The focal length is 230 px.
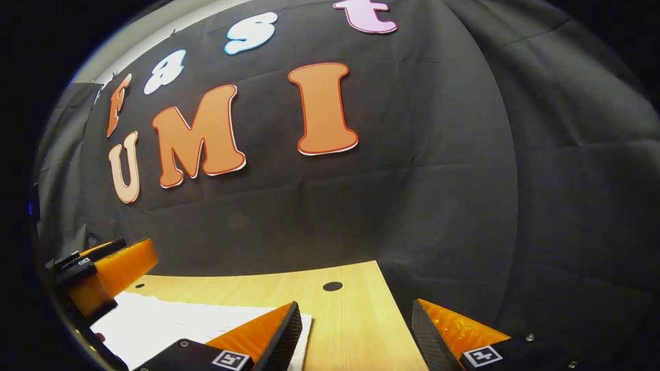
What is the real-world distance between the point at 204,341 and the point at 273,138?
56.3 cm

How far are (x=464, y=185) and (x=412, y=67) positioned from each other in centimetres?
41.3

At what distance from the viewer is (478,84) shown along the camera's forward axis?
44.5cm

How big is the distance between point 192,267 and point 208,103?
0.629m

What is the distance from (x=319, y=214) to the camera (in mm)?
601

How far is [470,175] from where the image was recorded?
494 mm

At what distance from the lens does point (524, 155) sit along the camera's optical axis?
39.8 centimetres

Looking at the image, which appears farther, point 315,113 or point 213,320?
point 315,113

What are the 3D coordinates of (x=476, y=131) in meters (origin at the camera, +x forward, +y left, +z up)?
(0.472, -0.378, 0.176)

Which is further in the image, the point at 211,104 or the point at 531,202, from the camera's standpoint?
the point at 211,104

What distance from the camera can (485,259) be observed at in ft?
1.552

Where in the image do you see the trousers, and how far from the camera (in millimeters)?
[186,324], 328 millimeters

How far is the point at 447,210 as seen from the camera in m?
0.532

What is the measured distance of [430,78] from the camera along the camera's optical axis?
51.3 centimetres

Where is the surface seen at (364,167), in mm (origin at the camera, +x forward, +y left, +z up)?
(575, -90, 57)

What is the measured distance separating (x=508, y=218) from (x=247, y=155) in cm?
73.3

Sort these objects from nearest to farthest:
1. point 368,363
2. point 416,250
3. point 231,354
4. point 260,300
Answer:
point 231,354 < point 368,363 < point 260,300 < point 416,250

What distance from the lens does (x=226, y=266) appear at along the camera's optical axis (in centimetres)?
63.9
